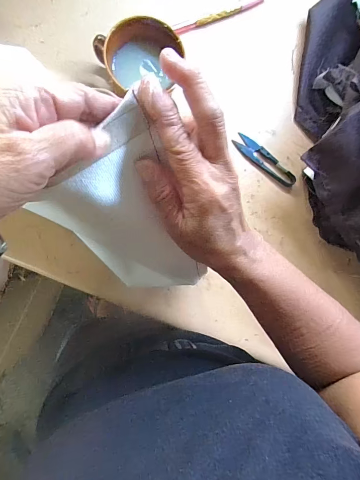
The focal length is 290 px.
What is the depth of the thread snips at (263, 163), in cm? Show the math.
Edges: (237, 134), (295, 182)
Actual span ≈ 10.1 cm
Span in pixels = √((295 − 237)² + (182 − 134)²) = 75 px
Depth = focal length × actual span / span in pixels = 290 × 10.1 / 75 = 39.1 cm
